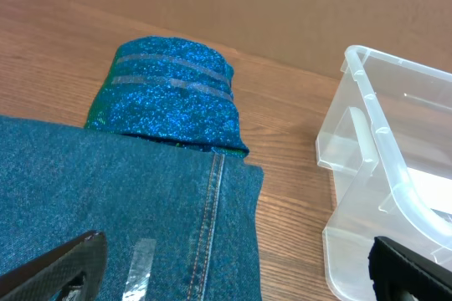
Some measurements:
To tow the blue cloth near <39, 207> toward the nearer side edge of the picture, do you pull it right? no
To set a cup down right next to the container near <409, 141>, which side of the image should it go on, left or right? right
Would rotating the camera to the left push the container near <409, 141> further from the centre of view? yes
